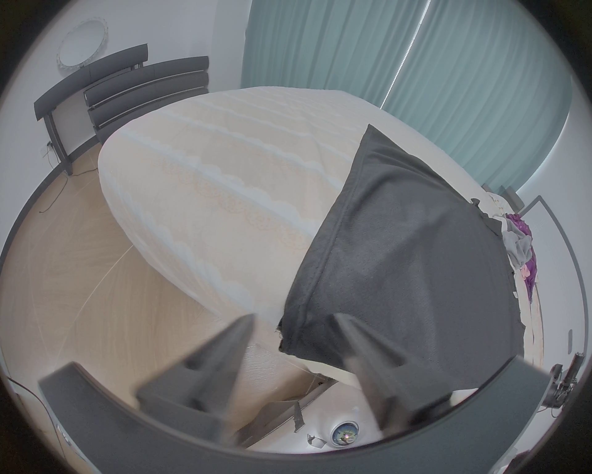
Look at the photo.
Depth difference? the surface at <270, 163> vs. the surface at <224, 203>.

38 mm behind.

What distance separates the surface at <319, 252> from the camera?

Around 121 mm.

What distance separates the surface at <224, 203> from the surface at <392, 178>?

Best guess: 228 mm.

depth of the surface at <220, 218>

The camera is 122 mm from the surface at <220, 218>.

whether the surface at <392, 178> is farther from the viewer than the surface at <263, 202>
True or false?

true

